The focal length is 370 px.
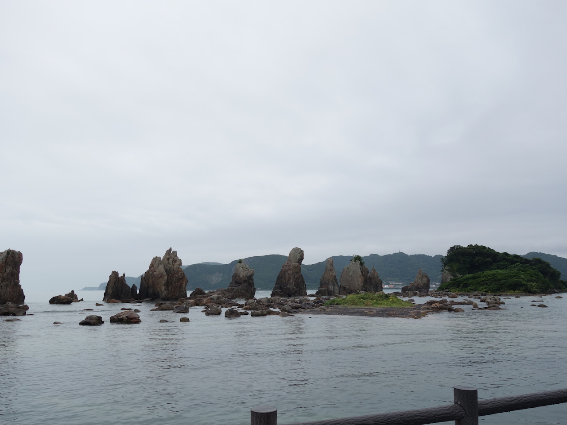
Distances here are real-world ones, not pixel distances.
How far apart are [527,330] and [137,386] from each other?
31.5 m

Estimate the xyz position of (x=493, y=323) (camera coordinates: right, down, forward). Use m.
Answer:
(21.13, 11.18, 36.88)

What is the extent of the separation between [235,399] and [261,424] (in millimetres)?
9979

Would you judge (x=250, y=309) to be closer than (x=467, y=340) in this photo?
No

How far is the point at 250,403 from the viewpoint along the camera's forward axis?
42.8ft

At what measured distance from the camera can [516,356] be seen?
20547mm

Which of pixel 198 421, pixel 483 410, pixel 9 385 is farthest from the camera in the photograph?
pixel 9 385

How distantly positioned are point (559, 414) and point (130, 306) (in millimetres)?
79719

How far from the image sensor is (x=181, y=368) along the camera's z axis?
18328mm

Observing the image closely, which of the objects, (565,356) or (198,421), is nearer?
(198,421)

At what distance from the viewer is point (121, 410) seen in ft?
40.4

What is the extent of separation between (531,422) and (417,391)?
3777mm

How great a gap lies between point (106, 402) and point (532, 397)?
43.7 feet

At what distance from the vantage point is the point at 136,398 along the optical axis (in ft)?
44.9

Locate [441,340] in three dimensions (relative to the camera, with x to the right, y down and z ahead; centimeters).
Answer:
(1131, 915, 2620)

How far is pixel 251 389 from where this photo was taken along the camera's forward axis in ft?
48.0

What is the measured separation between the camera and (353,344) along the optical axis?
24859 mm

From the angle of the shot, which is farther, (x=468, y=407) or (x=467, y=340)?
(x=467, y=340)

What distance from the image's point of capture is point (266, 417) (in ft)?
14.9

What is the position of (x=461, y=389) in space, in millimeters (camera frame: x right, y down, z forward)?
(2640, 2627, 5434)

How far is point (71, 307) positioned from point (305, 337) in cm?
6195

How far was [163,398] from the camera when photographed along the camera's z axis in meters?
13.6

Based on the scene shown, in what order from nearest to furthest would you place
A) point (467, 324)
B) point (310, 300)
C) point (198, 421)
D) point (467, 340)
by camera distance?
point (198, 421) → point (467, 340) → point (467, 324) → point (310, 300)
